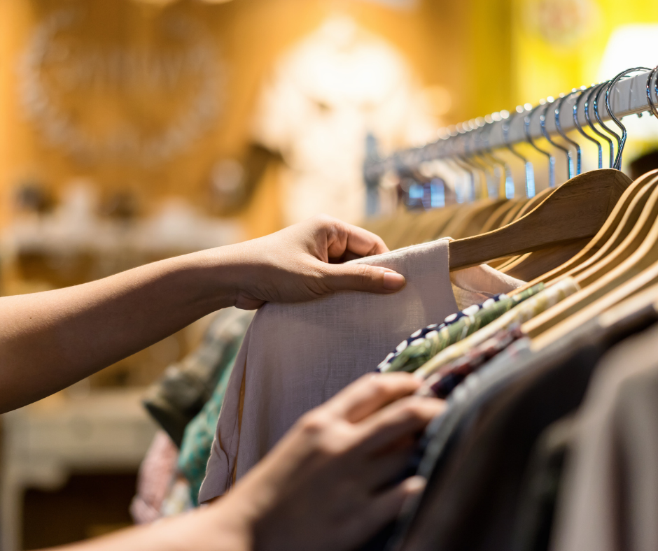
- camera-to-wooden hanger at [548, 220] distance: 645 mm
